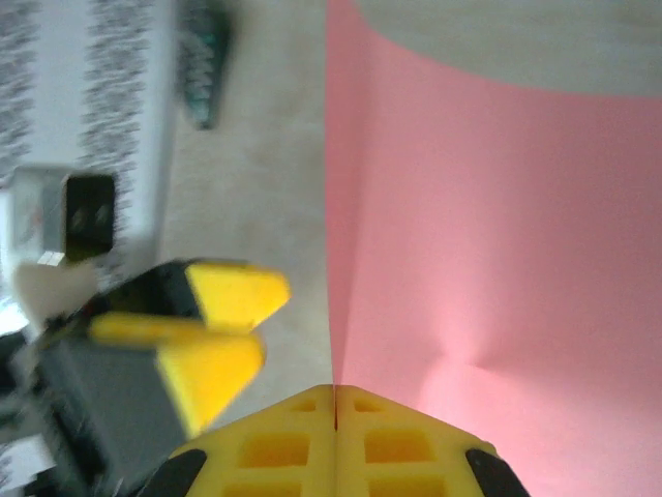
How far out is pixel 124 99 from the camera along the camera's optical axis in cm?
60.2

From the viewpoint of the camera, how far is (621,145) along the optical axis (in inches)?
5.86

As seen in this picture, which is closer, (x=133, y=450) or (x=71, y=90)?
(x=133, y=450)

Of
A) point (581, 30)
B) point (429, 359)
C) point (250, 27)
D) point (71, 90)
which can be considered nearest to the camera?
point (581, 30)

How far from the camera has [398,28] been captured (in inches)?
9.45

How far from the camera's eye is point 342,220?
0.274 m

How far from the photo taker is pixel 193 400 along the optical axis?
0.143 meters

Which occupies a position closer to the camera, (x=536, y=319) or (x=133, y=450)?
(x=133, y=450)

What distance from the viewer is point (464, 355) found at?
195 mm

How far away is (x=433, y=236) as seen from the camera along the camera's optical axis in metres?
0.214

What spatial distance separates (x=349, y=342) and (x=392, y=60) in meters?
0.176

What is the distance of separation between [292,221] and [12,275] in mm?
187

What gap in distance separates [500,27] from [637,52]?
2.48 inches

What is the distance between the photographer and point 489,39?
0.632ft

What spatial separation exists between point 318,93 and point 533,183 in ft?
0.604

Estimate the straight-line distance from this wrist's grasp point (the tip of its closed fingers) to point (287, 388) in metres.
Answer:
0.241

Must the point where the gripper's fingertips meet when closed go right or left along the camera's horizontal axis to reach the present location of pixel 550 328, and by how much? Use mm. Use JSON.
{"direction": "right", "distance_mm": 90}

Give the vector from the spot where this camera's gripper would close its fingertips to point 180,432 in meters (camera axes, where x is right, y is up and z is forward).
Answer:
(-0.054, -0.028, 0.050)

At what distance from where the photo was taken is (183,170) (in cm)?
54.4

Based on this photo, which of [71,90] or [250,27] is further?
[71,90]

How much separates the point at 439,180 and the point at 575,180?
66 millimetres

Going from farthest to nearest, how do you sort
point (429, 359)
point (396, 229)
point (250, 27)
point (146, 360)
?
point (250, 27), point (396, 229), point (429, 359), point (146, 360)

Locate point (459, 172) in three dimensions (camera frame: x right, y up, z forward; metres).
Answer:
(0.064, 0.040, 0.202)

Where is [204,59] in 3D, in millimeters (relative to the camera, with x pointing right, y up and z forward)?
(-136, 207, 432)

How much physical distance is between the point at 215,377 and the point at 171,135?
53.7 cm

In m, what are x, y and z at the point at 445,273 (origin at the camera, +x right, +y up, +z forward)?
(0.058, -0.011, 0.207)

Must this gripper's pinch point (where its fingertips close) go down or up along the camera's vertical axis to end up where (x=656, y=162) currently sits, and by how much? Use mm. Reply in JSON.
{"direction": "up", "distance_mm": 67}
